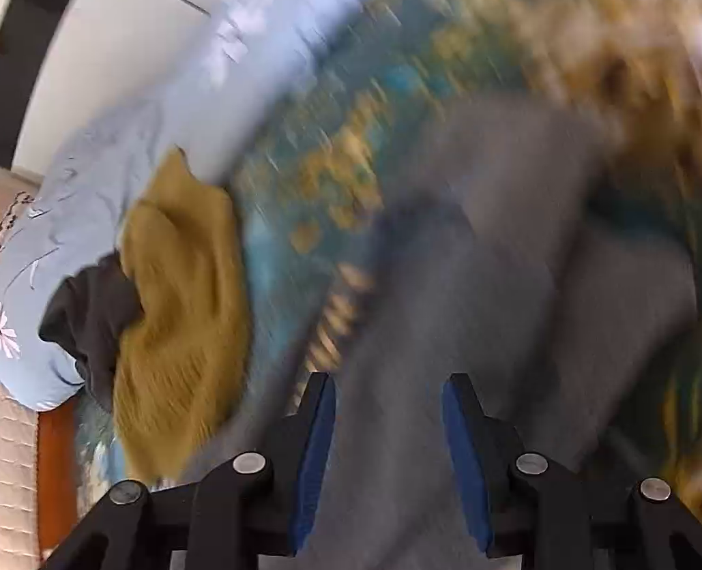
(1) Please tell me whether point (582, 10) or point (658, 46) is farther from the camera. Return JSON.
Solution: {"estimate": "point (582, 10)"}
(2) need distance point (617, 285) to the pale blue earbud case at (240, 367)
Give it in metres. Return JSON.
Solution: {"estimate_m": null}
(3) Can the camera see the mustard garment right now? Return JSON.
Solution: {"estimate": true}
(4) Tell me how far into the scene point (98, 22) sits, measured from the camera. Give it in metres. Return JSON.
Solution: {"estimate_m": 1.164}
